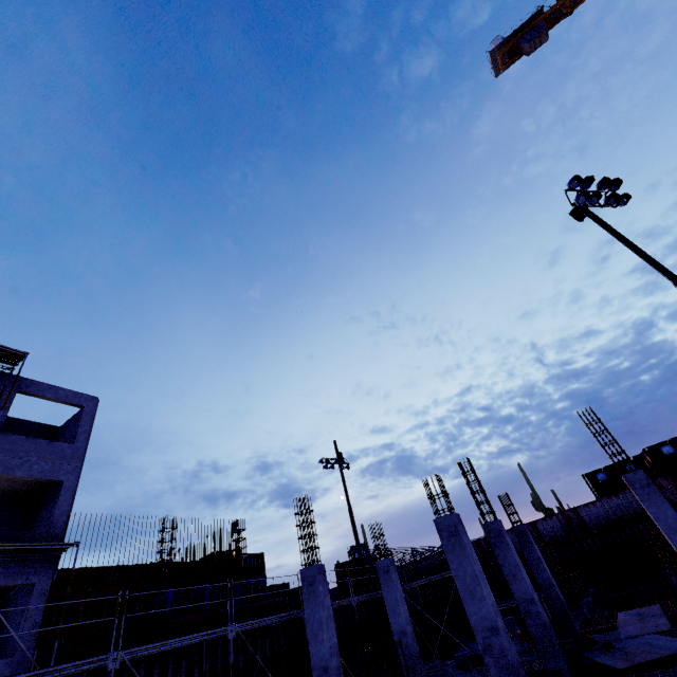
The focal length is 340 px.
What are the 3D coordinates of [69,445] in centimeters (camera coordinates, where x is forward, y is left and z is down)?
(1686, 1341, 535)

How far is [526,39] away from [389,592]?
5646cm

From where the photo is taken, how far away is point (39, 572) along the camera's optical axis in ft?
44.9

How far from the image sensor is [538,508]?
139 feet

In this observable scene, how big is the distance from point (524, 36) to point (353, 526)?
186 ft

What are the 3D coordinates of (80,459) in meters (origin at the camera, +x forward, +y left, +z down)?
(16.95, 12.90, 6.07)

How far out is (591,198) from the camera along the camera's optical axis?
14344 mm

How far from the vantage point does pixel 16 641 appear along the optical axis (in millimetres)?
12469

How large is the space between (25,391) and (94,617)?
10.7 metres

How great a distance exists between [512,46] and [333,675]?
5969 centimetres

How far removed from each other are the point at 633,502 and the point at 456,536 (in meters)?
32.7

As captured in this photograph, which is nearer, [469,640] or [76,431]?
[76,431]

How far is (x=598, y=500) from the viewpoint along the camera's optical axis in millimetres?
31578

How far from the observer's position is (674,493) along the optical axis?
2745 centimetres

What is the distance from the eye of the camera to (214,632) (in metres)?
11.6

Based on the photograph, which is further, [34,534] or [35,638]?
[34,534]

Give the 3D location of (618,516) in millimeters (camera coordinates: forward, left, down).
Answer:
(30344, -25081, 15978)

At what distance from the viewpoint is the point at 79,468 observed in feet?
54.9

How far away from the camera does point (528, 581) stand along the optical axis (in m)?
11.8

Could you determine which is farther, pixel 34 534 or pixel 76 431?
pixel 76 431

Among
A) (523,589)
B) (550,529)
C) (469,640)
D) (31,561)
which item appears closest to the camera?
(523,589)

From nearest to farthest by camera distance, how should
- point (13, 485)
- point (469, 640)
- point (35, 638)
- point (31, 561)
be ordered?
point (35, 638) → point (31, 561) → point (13, 485) → point (469, 640)

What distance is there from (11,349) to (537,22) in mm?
59212
